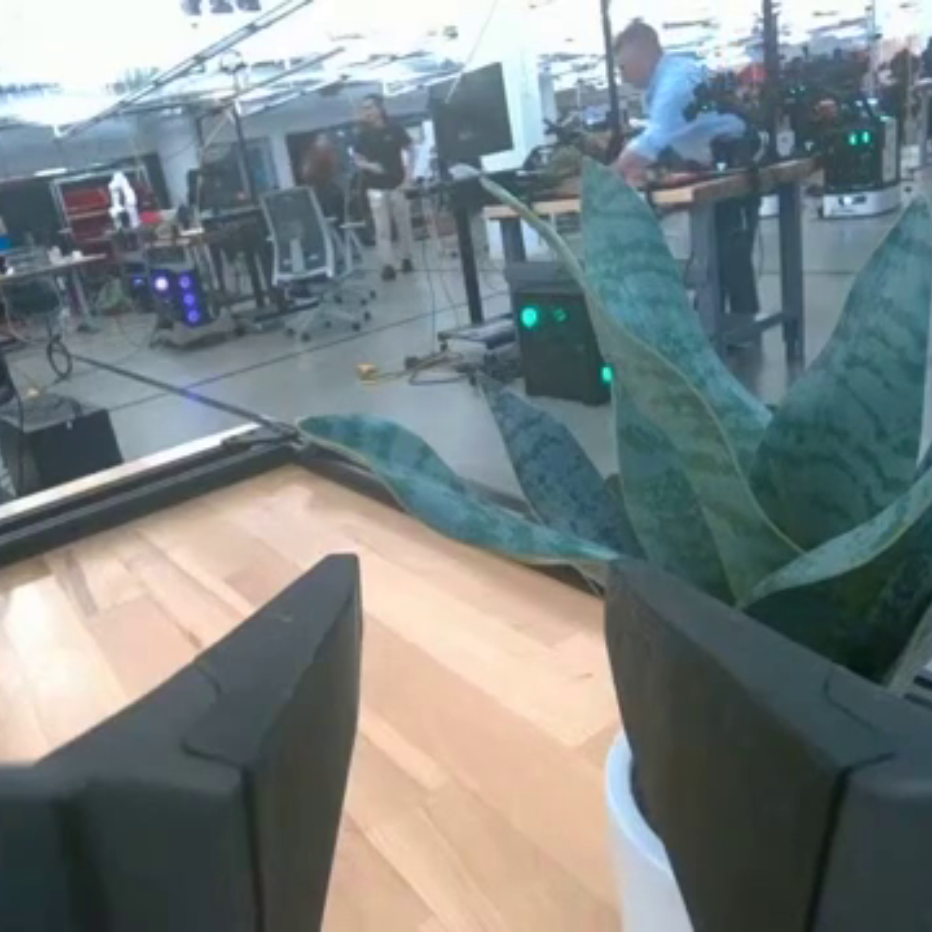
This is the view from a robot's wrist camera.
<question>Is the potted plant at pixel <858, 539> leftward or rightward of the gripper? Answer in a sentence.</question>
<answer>In this image, the potted plant at pixel <858, 539> sits on the gripper's right.</answer>
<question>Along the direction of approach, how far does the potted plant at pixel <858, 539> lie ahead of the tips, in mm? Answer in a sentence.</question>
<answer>Measured along the approach axis, the fingertips are short of the potted plant at pixel <858, 539> by 43 mm.</answer>
